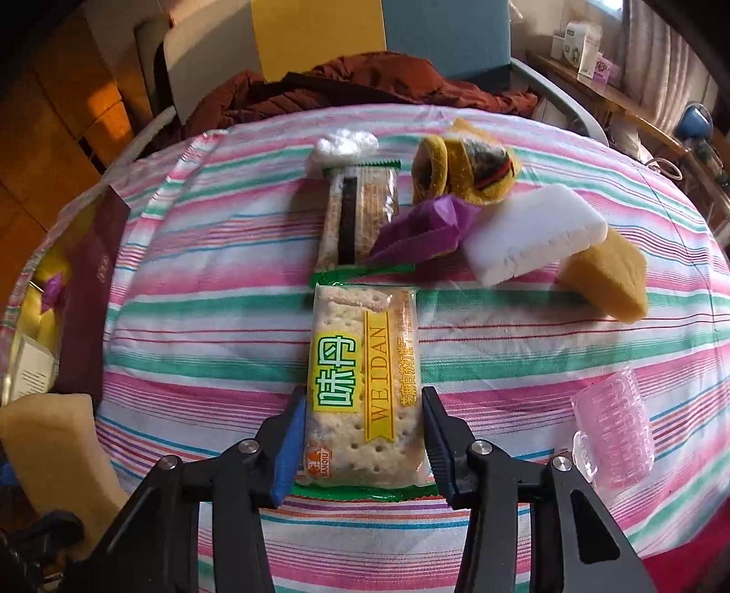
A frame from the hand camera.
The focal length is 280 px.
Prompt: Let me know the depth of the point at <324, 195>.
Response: Somewhere near 8.4 in.

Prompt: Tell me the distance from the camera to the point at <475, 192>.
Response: The depth is 6.0 in.

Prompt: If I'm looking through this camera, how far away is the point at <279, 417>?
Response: It's 3.6 in away.

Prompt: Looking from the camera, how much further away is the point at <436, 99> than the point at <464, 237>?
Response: Approximately 6.1 in.

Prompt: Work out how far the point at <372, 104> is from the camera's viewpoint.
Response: Roughly 11.5 in.

